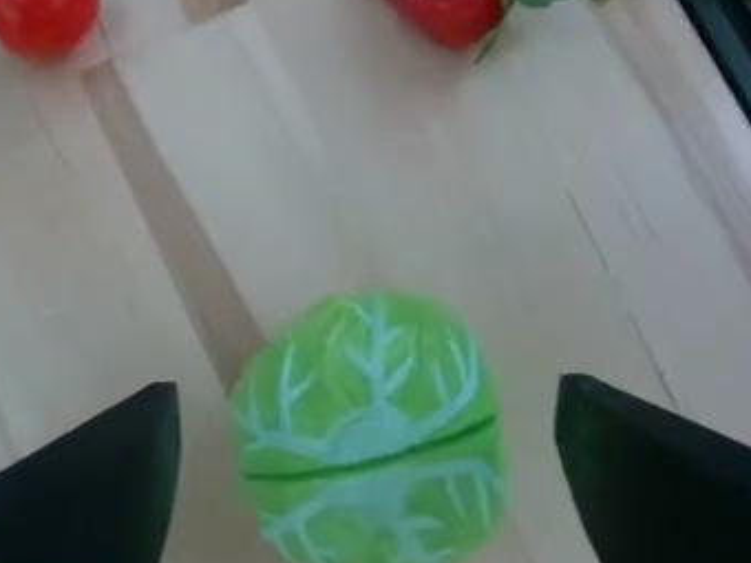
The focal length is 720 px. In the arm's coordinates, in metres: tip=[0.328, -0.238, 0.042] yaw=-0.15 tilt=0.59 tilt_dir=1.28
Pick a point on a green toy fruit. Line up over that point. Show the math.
Green toy fruit: pixel (372, 466)
Going straight down, the gripper lands at: (358, 411)
Offset right in the picture ≈ 0.002 m
Offset up in the picture ≈ -0.009 m
Picture right, in the arm's axes = (cos(yaw), sin(yaw)) = (cos(-0.15), sin(-0.15)) = (0.989, -0.149)
Picture up, in the arm's axes = (-sin(yaw), cos(yaw)) = (0.149, 0.989)
Move = offset right * picture right + offset up * picture up = 0.002 * (0.989, -0.149) + (-0.009) * (0.149, 0.989) = (0.001, -0.009) m
Target = tip + move = (0.328, -0.238) + (0.001, -0.009) = (0.329, -0.247) m
Length of the move = sqrt(0.001^2 + (-0.009)^2) = 0.009 m
Already lined up (within 0.02 m)? 0.009 < 0.02, so yes
